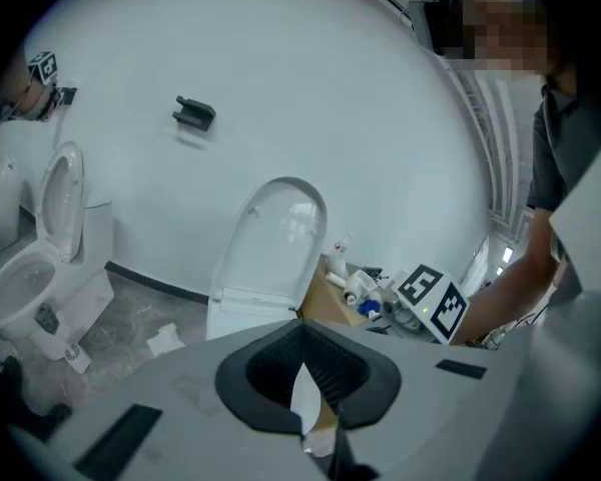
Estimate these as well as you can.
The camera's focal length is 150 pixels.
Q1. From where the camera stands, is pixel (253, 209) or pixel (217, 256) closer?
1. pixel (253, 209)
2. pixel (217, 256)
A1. 1. pixel (253, 209)

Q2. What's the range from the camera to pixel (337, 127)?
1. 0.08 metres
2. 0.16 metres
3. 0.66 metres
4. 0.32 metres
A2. 3. 0.66 metres

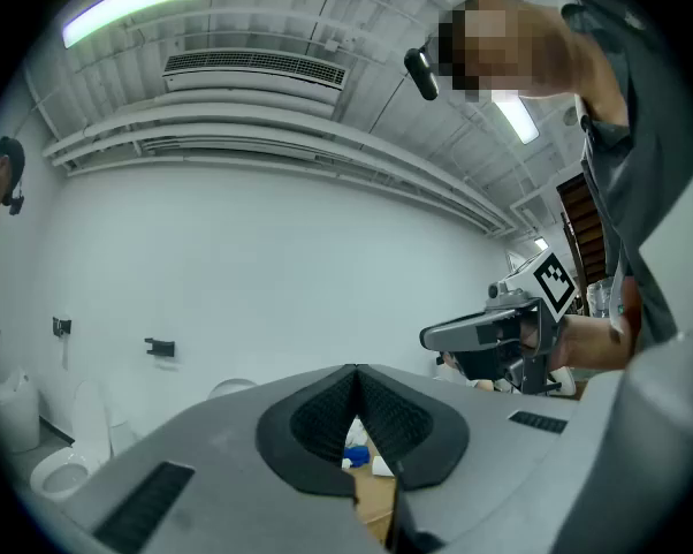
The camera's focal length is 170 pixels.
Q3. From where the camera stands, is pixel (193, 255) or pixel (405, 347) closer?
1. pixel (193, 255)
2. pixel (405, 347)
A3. 1. pixel (193, 255)

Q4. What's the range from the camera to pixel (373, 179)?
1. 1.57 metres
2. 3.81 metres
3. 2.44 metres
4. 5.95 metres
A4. 1. 1.57 metres

